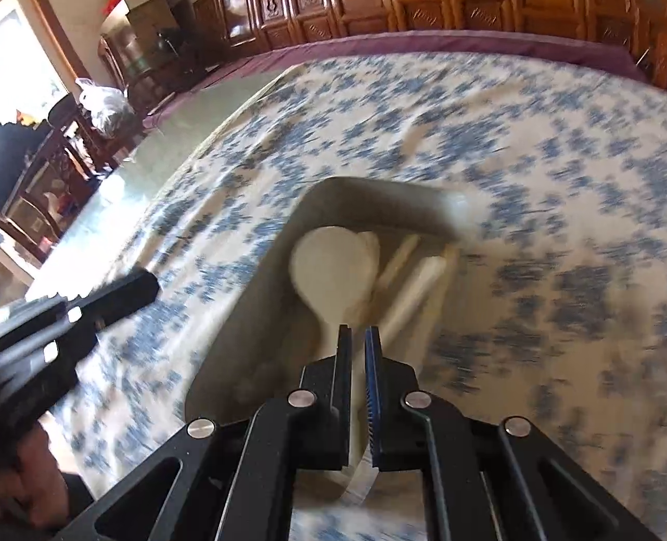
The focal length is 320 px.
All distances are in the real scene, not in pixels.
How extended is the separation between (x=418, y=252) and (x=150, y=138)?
2.579 feet

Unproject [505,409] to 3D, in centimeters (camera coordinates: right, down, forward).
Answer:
(10.3, 8.6, 16.1)

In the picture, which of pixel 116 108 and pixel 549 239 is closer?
pixel 549 239

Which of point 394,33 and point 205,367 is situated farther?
point 394,33

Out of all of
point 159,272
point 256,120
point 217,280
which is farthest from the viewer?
point 256,120

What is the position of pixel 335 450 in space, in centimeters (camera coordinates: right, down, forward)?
(0.0, 4.3, 6.8)

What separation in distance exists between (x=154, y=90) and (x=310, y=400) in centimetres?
185.3

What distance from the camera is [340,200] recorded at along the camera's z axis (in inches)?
9.84

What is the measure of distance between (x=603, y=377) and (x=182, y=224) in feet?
1.48

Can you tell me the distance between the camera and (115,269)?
0.38 metres

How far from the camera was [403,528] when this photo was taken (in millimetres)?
139

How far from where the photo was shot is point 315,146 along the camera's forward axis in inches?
14.89

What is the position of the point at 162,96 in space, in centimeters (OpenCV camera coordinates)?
(-93.7, -91.3, 135.6)

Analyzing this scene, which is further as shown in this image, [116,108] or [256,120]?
[116,108]

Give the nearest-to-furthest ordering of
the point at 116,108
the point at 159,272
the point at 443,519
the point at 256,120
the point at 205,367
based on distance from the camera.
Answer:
the point at 443,519 → the point at 205,367 → the point at 159,272 → the point at 256,120 → the point at 116,108

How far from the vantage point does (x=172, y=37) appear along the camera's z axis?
1.22 m

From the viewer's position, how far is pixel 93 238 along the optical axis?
479 mm

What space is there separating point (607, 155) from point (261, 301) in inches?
14.60

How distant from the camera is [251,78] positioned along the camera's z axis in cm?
67.4

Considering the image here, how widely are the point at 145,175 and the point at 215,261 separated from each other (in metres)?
0.38

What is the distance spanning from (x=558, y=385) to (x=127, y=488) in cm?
21.5

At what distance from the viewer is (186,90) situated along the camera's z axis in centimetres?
132.1

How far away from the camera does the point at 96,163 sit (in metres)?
1.17
